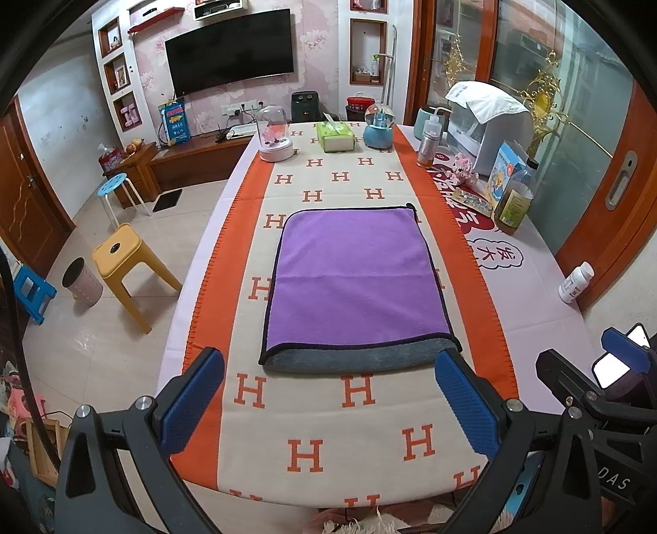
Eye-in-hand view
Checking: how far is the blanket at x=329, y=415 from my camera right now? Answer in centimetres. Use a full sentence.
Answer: The z-distance from the camera to the blanket at x=329, y=415 is 29.9 cm.
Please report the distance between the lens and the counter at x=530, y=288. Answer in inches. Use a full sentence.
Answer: Seen from the camera, the counter at x=530, y=288 lies at a depth of 16.2 in.
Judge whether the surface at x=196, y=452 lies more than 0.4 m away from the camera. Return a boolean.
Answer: False
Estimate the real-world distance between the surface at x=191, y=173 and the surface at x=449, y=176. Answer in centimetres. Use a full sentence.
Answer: Measured in 3D, the distance from the surface at x=191, y=173 to the surface at x=449, y=176 is 212.3 cm.
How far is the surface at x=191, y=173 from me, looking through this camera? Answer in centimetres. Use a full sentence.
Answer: From the viewpoint of this photo, the surface at x=191, y=173 is 190.1 cm away.
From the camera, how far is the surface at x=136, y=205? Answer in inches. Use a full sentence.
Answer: The surface at x=136, y=205 has a depth from the camera of 74.3 in.
